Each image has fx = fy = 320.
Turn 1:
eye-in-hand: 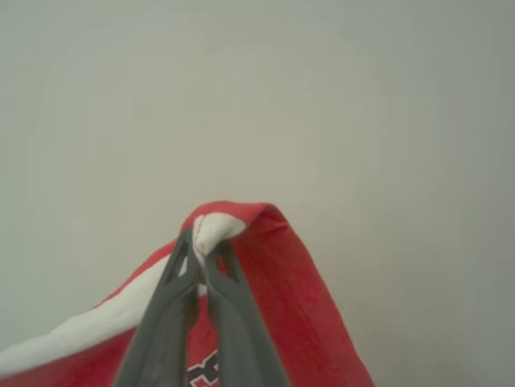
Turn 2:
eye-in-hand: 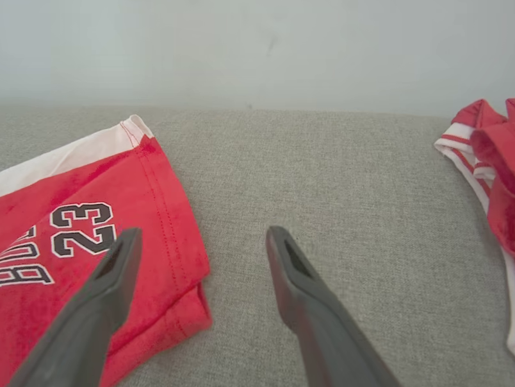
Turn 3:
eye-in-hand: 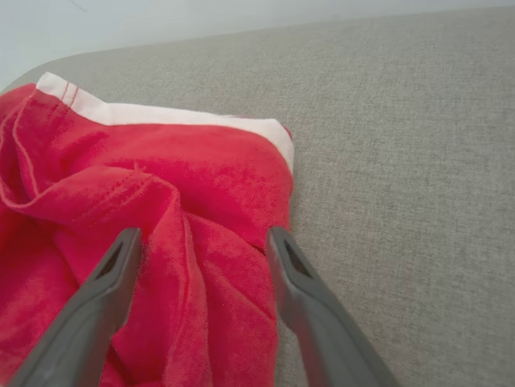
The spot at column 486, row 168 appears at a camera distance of 5.8 inches.
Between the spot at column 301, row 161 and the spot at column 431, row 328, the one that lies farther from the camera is the spot at column 301, row 161.
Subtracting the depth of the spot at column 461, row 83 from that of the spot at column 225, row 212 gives -2.3 inches.
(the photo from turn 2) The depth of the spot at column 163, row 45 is 13.8 inches.
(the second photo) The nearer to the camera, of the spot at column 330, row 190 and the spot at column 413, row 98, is the spot at column 330, row 190.
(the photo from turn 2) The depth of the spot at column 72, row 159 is 8.8 inches.
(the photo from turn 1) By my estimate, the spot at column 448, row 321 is 11.8 inches from the camera.
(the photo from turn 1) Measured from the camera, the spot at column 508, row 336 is 11.8 inches away.
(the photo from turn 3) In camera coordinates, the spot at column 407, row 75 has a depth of 7.5 inches.
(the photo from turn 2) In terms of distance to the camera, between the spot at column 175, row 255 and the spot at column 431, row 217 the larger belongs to the spot at column 431, row 217.
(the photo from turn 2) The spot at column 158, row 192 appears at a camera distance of 7.4 inches.
